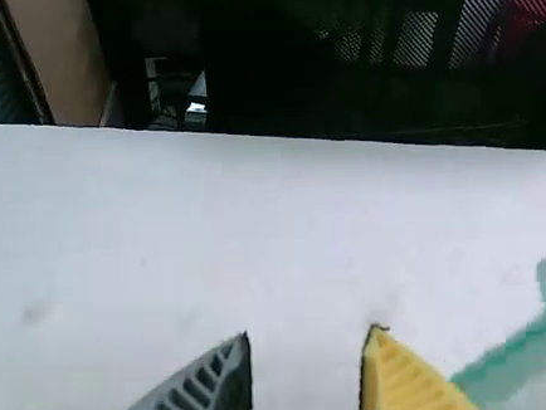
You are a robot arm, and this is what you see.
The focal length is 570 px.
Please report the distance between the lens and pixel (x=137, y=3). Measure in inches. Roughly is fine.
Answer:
approx. 58 inches
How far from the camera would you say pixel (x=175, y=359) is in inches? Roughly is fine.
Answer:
approx. 12 inches
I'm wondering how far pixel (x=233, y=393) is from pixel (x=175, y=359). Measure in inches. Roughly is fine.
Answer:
approx. 8 inches
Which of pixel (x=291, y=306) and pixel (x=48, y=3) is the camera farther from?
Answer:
pixel (x=48, y=3)
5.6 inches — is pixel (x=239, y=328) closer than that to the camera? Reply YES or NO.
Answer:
NO
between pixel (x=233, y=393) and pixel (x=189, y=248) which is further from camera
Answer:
pixel (x=189, y=248)
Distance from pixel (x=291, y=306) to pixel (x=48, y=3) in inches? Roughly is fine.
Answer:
approx. 36 inches
